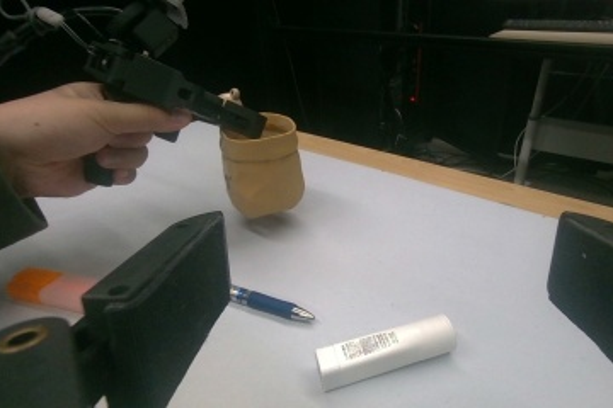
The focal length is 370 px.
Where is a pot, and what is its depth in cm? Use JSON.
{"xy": [261, 175], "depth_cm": 33.0}
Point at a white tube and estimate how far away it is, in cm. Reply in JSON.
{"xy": [387, 352], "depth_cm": 22.7}
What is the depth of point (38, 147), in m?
0.256
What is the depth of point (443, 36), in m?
1.100
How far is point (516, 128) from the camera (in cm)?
177.7
